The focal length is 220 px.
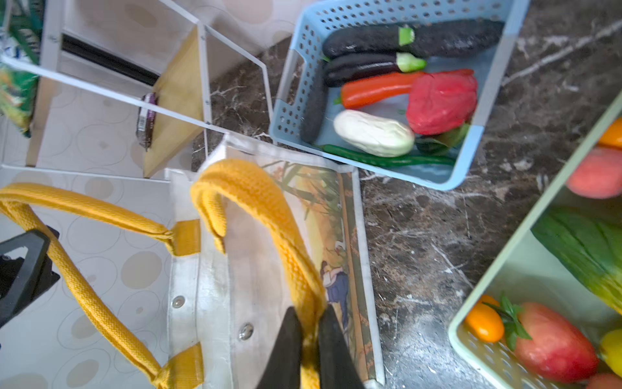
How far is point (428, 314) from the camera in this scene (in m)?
0.295

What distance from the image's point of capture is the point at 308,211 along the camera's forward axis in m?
0.290

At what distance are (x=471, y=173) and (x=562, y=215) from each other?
9.2 centimetres

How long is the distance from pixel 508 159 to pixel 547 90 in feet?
0.259

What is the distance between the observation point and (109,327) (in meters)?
0.199

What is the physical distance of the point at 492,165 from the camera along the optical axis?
0.267m

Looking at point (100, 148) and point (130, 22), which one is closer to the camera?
point (130, 22)

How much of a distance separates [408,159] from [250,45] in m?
0.487

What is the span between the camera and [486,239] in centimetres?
26.5

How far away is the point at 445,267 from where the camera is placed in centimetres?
28.7

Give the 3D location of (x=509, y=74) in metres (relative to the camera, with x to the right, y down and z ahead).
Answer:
(0.241, -0.134, 0.264)

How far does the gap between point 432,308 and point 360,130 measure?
0.815 feet

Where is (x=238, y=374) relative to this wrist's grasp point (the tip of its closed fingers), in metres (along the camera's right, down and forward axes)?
(-0.060, 0.092, 0.088)

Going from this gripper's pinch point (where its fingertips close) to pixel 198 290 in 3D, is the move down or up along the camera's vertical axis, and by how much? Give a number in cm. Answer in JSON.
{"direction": "down", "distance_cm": 5.2}

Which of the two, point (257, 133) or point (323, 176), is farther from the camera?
point (257, 133)

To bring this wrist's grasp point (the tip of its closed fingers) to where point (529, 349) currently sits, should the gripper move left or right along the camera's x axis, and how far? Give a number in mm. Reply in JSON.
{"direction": "right", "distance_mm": 200}

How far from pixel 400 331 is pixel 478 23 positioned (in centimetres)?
38.7

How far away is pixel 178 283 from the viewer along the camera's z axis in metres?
0.239

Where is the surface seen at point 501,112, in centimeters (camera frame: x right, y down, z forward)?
(23.3, -9.2, 26.6)

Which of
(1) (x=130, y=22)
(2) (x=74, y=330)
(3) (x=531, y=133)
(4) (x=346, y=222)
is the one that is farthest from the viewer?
(2) (x=74, y=330)

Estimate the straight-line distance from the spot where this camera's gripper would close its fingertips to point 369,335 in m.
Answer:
0.303

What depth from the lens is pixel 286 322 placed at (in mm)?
81

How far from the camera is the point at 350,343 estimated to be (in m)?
0.323

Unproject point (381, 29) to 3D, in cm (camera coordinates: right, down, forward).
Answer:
(10.1, -22.0, 31.3)

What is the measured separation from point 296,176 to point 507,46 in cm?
24.2

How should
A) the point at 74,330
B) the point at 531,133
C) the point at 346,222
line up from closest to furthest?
1. the point at 531,133
2. the point at 346,222
3. the point at 74,330

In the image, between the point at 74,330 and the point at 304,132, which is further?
the point at 74,330
